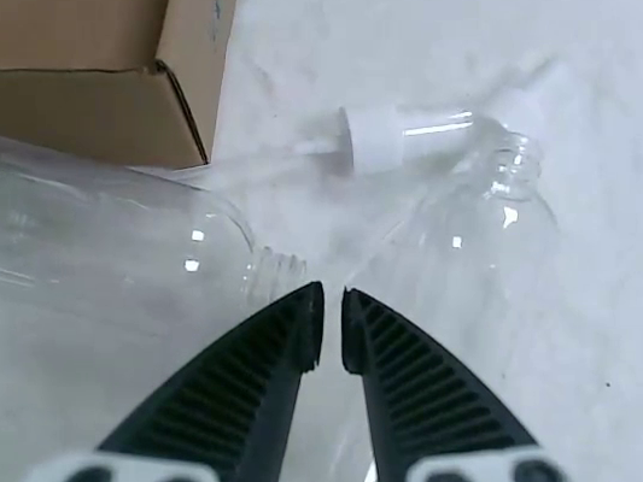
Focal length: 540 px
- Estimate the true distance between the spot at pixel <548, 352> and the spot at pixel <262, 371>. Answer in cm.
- 10 cm
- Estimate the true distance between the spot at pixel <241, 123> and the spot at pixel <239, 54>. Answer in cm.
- 3 cm
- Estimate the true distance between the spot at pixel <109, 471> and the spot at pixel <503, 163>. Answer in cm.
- 16 cm
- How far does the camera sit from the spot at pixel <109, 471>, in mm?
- 76 mm
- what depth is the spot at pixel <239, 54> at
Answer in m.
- 0.20 m
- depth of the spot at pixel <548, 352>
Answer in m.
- 0.17 m
